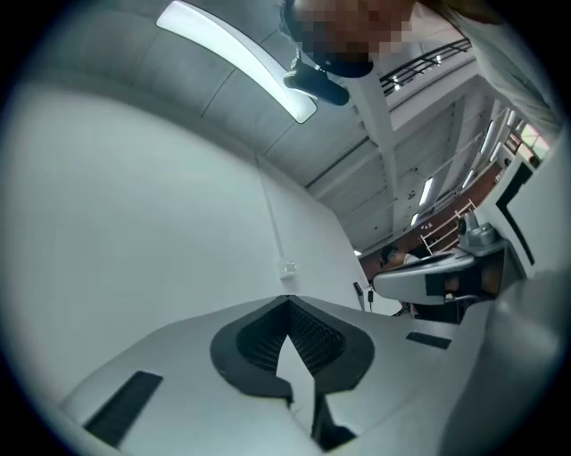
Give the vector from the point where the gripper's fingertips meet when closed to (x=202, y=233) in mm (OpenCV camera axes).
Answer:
(-287, -38, 298)

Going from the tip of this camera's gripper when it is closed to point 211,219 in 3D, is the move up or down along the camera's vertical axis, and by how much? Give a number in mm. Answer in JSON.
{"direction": "up", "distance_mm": 90}

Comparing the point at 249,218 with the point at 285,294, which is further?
the point at 249,218

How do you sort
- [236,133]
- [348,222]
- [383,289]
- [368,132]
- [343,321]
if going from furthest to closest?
[348,222] → [368,132] → [236,133] → [383,289] → [343,321]

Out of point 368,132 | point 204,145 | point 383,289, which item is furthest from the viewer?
point 368,132

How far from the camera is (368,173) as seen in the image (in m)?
1.938

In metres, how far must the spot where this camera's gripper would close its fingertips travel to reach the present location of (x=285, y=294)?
0.487

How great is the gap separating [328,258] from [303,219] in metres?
0.408

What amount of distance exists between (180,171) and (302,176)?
1.539m

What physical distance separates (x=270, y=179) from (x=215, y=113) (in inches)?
31.13

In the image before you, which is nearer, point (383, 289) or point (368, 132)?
point (383, 289)

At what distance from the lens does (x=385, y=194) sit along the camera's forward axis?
8.176 ft

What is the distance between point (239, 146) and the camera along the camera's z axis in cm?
97.0

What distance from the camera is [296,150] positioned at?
1.411 m

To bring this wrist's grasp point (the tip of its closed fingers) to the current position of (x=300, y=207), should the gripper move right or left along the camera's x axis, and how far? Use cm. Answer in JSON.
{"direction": "right", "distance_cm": 12.3}

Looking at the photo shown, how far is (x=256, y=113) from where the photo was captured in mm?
980

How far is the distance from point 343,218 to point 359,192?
2.489ft

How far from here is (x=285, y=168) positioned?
157.7 cm

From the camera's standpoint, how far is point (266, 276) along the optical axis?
1.708ft

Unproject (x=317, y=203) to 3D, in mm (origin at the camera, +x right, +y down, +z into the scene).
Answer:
(444, -372, 1879)

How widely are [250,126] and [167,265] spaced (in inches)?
52.38

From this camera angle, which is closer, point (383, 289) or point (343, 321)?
point (343, 321)

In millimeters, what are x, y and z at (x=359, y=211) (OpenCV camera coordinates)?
(1678, -407, 2819)

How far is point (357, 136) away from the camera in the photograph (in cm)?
137.7

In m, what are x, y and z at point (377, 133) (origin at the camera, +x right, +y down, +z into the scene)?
(1.028, -1.085, 1.141)

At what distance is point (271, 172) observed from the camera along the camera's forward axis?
1.193 meters

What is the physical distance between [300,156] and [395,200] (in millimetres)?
2733
